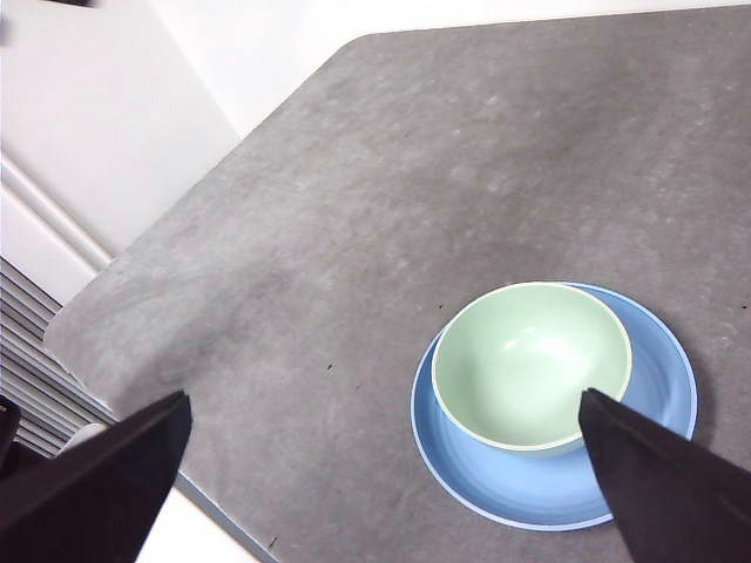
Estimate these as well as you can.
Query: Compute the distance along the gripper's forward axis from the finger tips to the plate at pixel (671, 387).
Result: Roughly 20.9 centimeters
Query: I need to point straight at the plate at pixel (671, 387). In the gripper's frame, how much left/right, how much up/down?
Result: Right by 19.6 centimeters, then down by 12.9 centimeters
